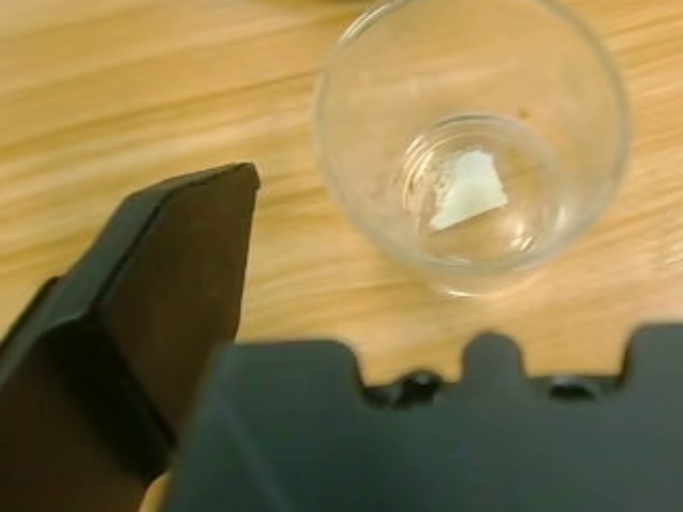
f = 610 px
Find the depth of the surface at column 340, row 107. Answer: It's roughly 8.8 in from the lens.
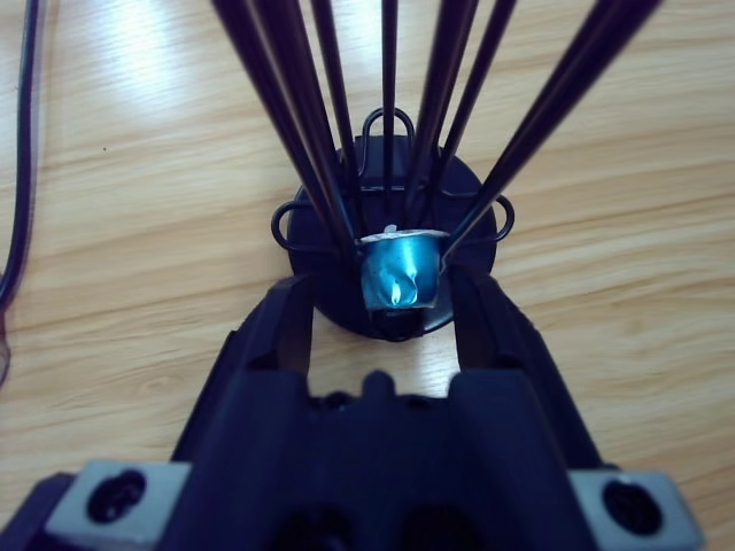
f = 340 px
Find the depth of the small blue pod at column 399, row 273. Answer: It's roughly 4.9 in from the lens.
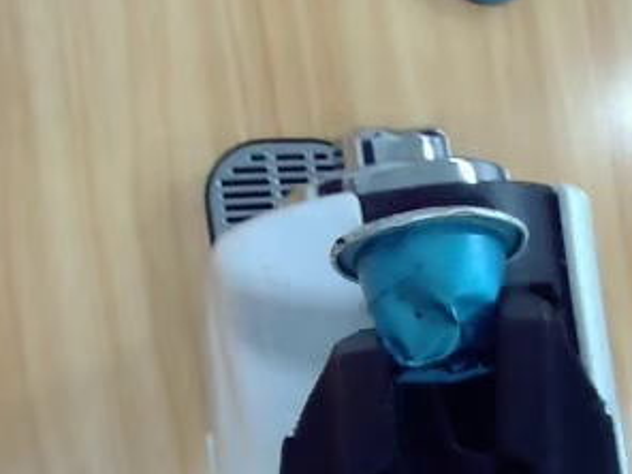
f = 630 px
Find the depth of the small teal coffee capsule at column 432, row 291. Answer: It's roughly 4.1 in from the lens.
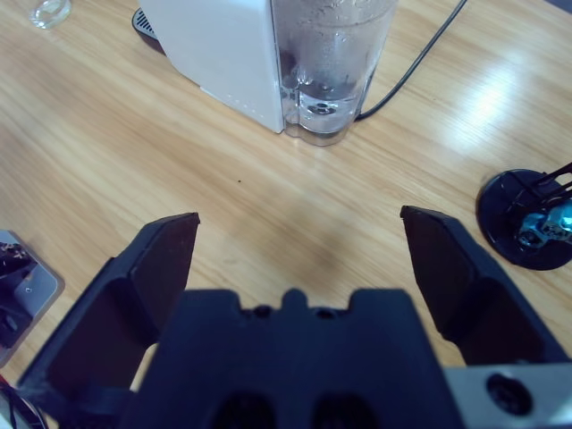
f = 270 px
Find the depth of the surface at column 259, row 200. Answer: It's roughly 11.6 in from the lens.
